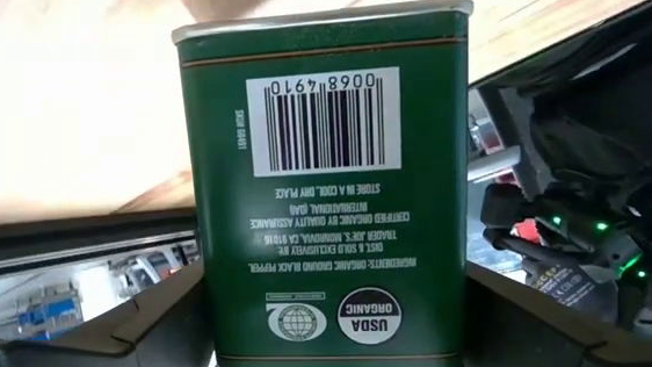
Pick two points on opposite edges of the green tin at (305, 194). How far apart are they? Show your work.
Physical span: about 5.4 cm
Endpoints: (195, 194), (464, 194)
Apparent span = 464 - 195 = 269 px
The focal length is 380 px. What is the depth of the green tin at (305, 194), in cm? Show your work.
Distance = focal length * physical span / apparent span = 380 * 5.4 / 269 = 7.6 cm
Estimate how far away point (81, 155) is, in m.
0.144
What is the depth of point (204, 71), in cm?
7.2
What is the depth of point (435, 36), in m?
0.068
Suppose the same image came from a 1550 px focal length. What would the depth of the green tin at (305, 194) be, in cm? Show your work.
Distance = focal length * physical span / apparent span = 1550 * 5.4 / 269 = 31.1 cm
